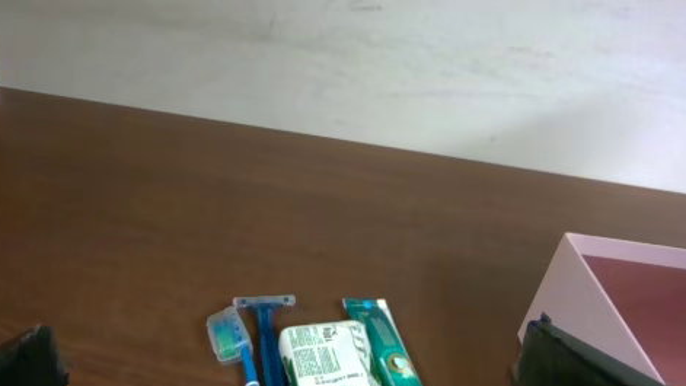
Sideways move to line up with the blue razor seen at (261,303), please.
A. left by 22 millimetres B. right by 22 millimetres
A

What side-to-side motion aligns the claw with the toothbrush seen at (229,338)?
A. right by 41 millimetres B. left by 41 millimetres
B

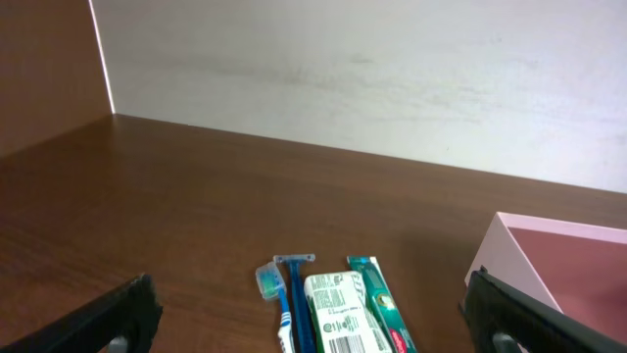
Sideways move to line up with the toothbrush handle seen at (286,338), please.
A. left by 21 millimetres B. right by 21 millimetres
A

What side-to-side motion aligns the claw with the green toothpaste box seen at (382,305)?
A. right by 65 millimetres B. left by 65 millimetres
A

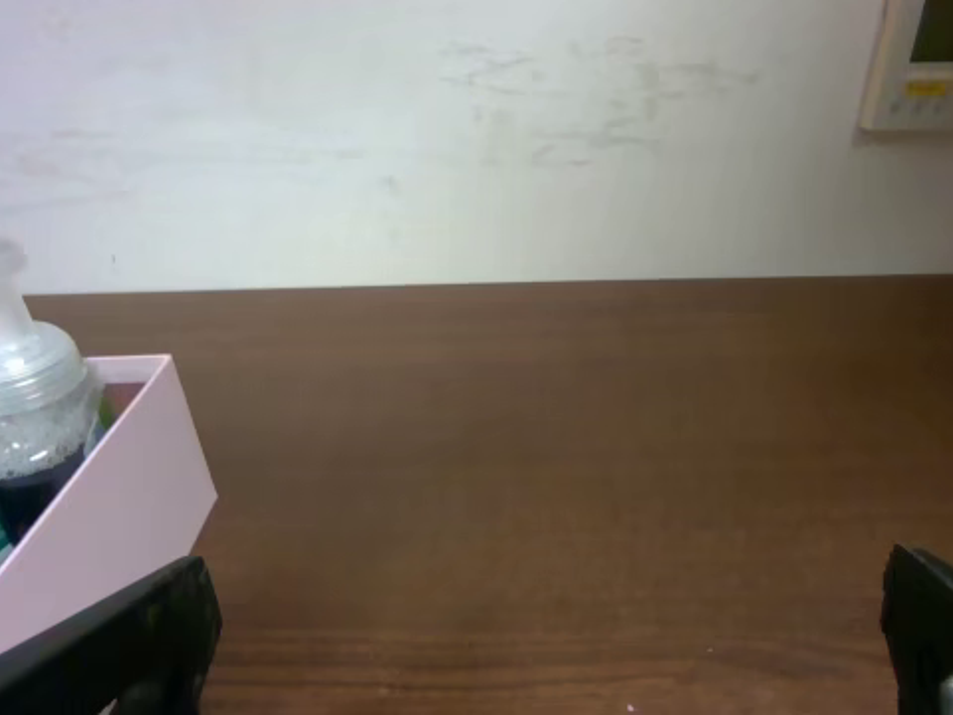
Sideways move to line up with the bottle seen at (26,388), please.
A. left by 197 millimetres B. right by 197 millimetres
A

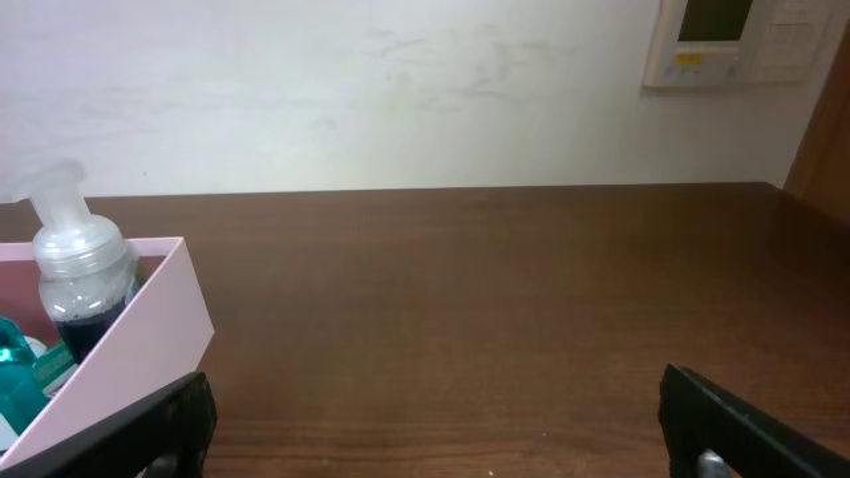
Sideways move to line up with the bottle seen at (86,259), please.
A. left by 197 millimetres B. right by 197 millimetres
A

